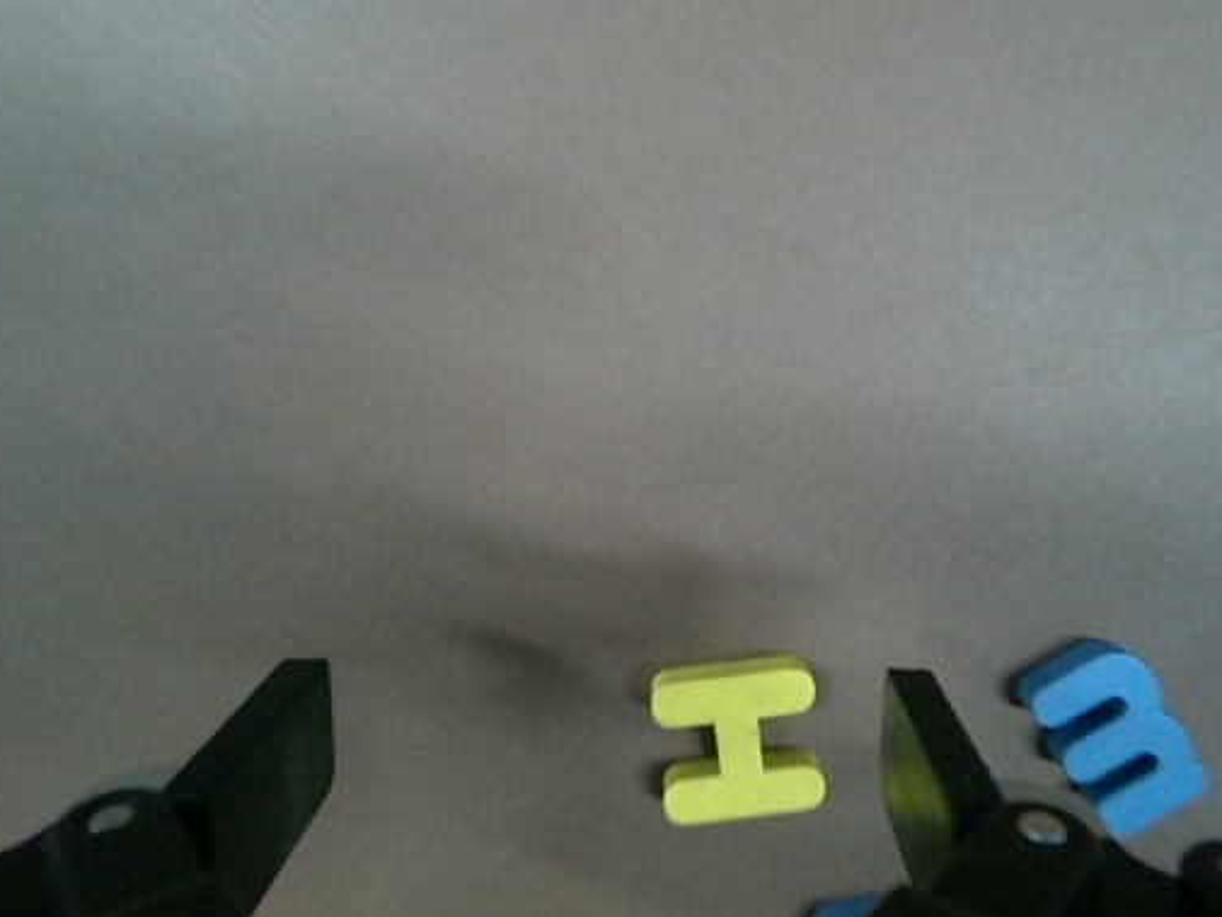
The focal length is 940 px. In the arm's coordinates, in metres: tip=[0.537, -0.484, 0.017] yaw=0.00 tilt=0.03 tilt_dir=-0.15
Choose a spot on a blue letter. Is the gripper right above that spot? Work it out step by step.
Blue letter: pixel (1109, 736)
Spot straight below the gripper: (613, 661)
Gap right in the picture: about 0.098 m
Gap up in the picture: about -0.016 m
Picture right, in the arm's axes = (cos(yaw), sin(yaw)) = (cos(0.00), sin(0.00)) = (1.000, 0.000)
Picture up, in the arm's axes = (-sin(yaw), cos(yaw)) = (0.000, 1.000)
Move = gap right * picture right + gap up * picture up = 0.098 * (1.000, 0.000) + (-0.016) * (0.000, 1.000) = (0.098, -0.016) m
New position = tip + move = (0.537, -0.484) + (0.098, -0.016) = (0.635, -0.500) m
Length of the move = sqrt(0.098^2 + (-0.016)^2) = 0.099 m
Lined up (within 0.02 m)? 0.099 >= 0.02, so no
